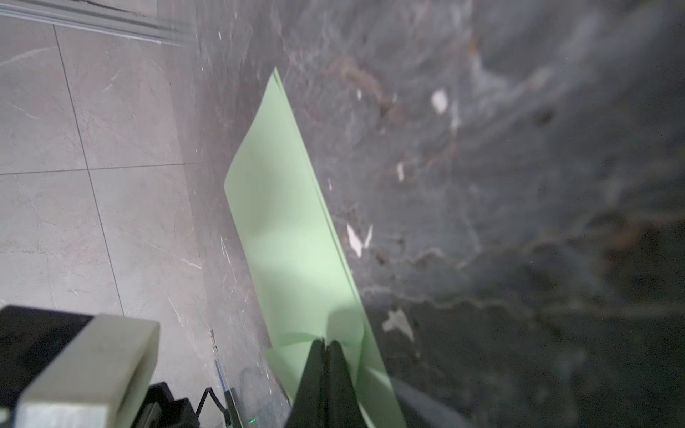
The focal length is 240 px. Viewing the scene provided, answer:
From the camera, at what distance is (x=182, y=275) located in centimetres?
63.4

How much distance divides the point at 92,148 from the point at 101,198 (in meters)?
0.10

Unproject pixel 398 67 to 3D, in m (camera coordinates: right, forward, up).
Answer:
(0.015, 0.052, 0.030)

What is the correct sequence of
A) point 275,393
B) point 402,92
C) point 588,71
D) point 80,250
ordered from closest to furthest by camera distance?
point 588,71 → point 402,92 → point 275,393 → point 80,250

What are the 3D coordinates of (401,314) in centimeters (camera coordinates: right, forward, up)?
(2.0, 6.4, -2.5)

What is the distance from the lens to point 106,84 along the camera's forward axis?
0.52 metres

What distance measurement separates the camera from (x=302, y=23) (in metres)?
0.08

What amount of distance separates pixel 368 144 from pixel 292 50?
0.166 ft

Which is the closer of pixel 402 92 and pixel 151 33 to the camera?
pixel 402 92

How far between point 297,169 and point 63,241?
0.68m

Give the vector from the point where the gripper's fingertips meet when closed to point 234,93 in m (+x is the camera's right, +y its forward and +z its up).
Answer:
(-0.057, 0.054, 0.121)

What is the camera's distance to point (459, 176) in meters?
0.05

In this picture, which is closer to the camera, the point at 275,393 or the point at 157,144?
the point at 275,393

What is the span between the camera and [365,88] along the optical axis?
6.1 centimetres

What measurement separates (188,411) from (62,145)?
0.63m

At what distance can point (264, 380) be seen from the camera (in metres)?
0.21

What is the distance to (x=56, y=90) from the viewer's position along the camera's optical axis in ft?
1.58

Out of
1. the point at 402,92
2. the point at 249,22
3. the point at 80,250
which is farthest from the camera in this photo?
the point at 80,250

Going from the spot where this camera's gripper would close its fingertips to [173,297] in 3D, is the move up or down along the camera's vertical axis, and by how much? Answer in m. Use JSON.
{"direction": "down", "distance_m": 0.154}

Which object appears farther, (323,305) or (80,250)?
(80,250)

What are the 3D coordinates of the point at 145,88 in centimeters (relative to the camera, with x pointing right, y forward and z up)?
(-42.6, 55.7, 27.6)

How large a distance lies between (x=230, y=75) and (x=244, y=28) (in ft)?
0.12

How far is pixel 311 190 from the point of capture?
0.09 meters

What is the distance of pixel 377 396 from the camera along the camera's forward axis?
3.08 inches

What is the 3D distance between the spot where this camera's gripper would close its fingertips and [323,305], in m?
0.02

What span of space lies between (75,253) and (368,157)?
2.367ft

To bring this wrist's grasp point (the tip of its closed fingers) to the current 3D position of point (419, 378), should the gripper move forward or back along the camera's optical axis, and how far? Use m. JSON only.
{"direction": "back", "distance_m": 0.032}
